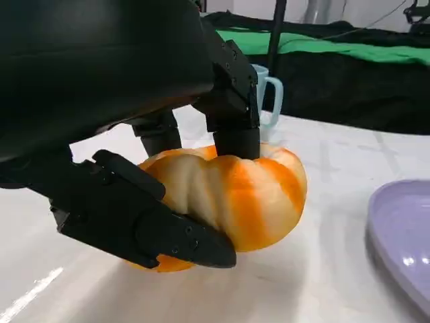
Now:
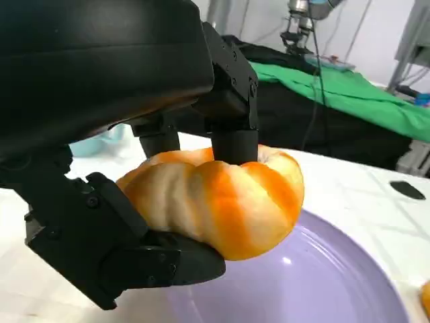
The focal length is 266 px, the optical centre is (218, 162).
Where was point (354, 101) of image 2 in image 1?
out of view
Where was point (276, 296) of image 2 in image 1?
out of view
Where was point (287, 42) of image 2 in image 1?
[413, 18]
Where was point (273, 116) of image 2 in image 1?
[408, 102]
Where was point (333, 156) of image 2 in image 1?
out of view
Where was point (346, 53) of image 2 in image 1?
out of view
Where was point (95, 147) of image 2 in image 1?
hidden
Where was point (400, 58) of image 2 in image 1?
out of view
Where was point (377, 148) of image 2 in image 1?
out of view
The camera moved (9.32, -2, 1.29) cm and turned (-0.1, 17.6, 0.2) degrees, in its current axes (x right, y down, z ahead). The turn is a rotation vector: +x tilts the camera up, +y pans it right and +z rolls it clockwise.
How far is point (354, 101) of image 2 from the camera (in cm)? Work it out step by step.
Match in image 1: out of view, so can't triangulate
Depth ≈ 67.5 cm
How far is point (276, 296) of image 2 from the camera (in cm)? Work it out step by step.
Match in image 1: out of view, so can't triangulate
Depth ≈ 21.9 cm
